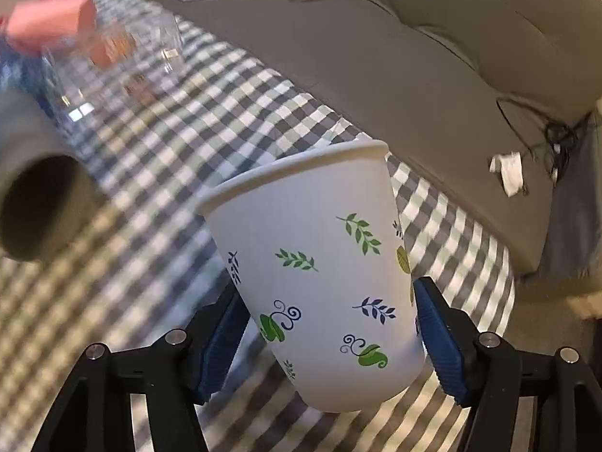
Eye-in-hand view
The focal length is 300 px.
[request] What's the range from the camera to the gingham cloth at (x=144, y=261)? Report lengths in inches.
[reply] Approx. 5.6 in
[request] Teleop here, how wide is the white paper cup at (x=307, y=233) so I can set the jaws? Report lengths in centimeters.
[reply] Approx. 5.6 cm
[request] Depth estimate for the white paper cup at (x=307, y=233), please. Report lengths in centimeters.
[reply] Approx. 8.1 cm
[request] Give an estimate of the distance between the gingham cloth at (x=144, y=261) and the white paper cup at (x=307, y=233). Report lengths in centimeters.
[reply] Approx. 11.9 cm
